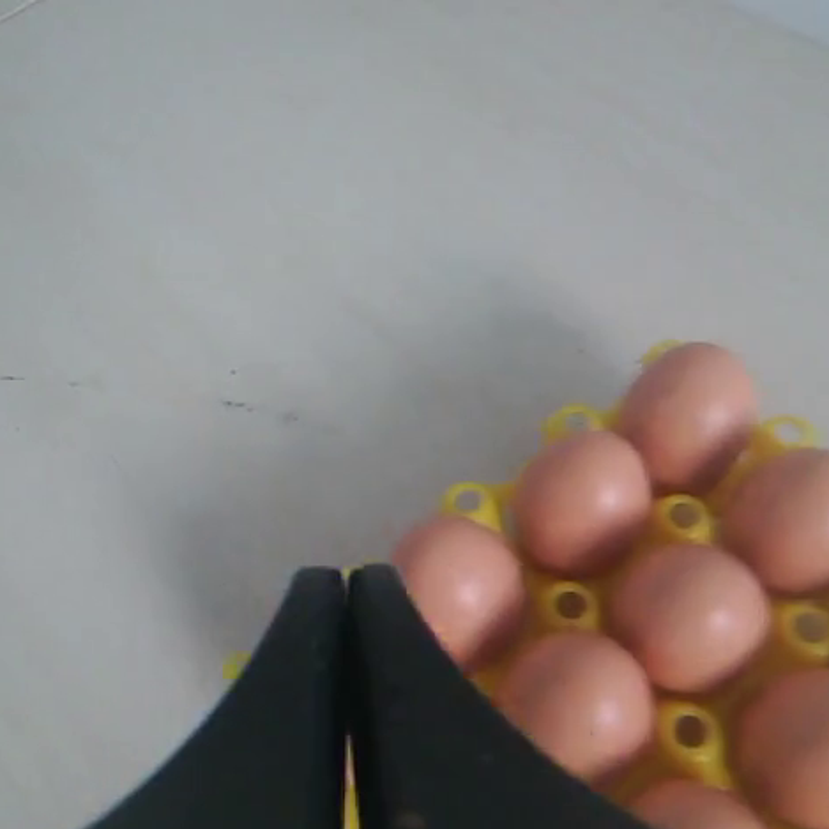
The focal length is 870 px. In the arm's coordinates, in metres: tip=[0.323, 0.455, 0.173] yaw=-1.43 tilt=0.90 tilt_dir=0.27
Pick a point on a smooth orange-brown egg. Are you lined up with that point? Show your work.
Smooth orange-brown egg: at (692, 614)
Spot straight below the gripper: (415, 794)
Error right in the image ≈ 0.081 m
Error up in the image ≈ 0.039 m
Image right, in the arm's axes = (cos(yaw), sin(yaw)) = (cos(-1.43), sin(-1.43)) = (0.140, -0.990)
Image up, in the arm's axes = (-sin(yaw), cos(yaw)) = (0.990, 0.140)
Move = error right · image right + error up · image up = 0.081 · (0.140, -0.990) + 0.039 · (0.990, 0.140) = (0.050, -0.075) m
New position = tip + move = (0.323, 0.455) + (0.050, -0.075) = (0.373, 0.380) m
Distance to move = √(0.050² + (-0.075)²) = 0.090 m
Lined up (within 0.02 m)? 0.090 ≥ 0.02, so no
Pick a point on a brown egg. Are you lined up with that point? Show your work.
Brown egg: at (805, 520)
Spot straight below the gripper: (415, 794)
Error right in the image ≈ 0.119 m
Error up in the image ≈ 0.067 m
Image right, in the arm's axes = (cos(yaw), sin(yaw)) = (cos(-1.43), sin(-1.43)) = (0.140, -0.990)
Image up, in the arm's axes = (-sin(yaw), cos(yaw)) = (0.990, 0.140)
Move = error right · image right + error up · image up = 0.119 · (0.140, -0.990) + 0.067 · (0.990, 0.140) = (0.083, -0.108) m
New position = tip + move = (0.323, 0.455) + (0.083, -0.108) = (0.406, 0.347) m
Distance to move = √(0.083² + (-0.108)²) = 0.136 m
Lined up (within 0.02 m)? 0.136 ≥ 0.02, so no
